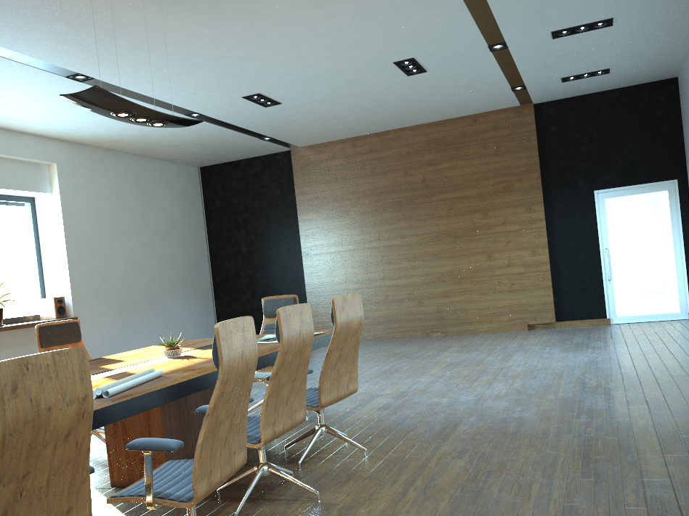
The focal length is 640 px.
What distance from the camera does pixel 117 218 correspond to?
10.7 m

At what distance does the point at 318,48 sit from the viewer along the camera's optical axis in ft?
23.1

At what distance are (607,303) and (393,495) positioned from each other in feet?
25.6

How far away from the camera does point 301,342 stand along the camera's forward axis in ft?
12.0

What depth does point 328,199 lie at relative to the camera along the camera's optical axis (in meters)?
11.9

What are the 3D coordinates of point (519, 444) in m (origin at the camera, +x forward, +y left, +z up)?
(4.27, -1.17, -1.25)

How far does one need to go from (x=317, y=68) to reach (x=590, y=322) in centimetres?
603

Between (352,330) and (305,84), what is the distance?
4723mm

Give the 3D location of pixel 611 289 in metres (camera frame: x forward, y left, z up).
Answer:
(10.27, -4.28, -0.50)

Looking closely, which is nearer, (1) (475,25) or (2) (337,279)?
(1) (475,25)

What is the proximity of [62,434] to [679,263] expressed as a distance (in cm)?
996

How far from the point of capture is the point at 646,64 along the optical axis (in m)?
9.06

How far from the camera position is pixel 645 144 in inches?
397

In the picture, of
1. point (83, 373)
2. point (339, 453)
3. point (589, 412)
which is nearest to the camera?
point (83, 373)

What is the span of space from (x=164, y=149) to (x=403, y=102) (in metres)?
4.22

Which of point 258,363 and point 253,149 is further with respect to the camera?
point 253,149

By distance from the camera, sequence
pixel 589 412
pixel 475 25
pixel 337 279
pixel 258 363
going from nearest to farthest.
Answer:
pixel 258 363
pixel 589 412
pixel 475 25
pixel 337 279

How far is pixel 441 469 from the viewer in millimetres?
3916

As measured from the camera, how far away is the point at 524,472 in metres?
3.71

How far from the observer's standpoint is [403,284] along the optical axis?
1144cm

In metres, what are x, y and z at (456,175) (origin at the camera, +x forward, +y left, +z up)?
(11.07, -1.92, 1.41)

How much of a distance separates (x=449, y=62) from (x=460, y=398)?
13.9ft

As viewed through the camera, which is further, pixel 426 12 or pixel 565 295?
pixel 565 295
